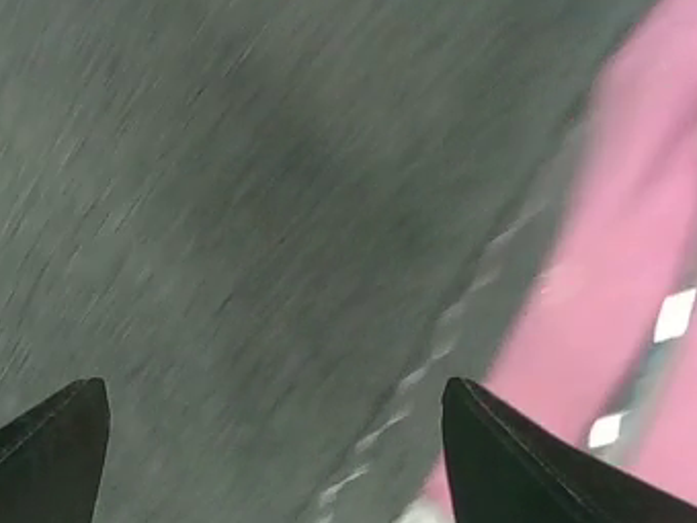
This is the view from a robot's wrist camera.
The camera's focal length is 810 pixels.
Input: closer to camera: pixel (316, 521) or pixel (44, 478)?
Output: pixel (44, 478)
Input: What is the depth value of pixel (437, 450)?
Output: about 24.1 cm
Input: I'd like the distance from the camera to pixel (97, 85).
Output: about 23.4 cm
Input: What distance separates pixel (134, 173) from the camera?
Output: about 23.8 cm
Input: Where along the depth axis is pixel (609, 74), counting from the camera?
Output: about 22.9 cm
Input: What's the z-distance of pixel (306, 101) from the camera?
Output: about 23.6 cm
